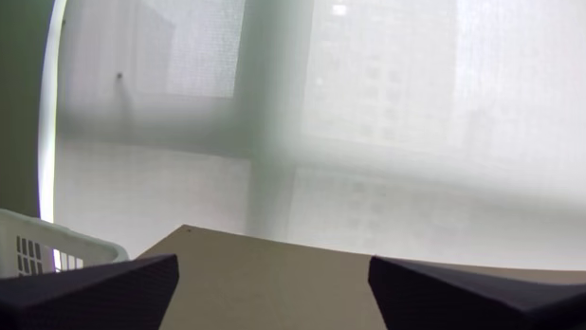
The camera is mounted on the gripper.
The distance between the lens and point 448,51 is 56 cm.
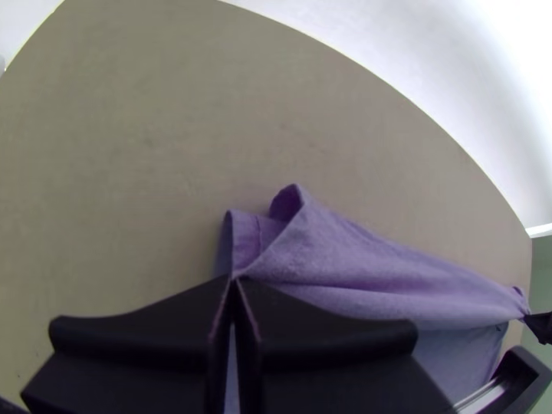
The distance between the lens and point 424,191 is 28 cm.
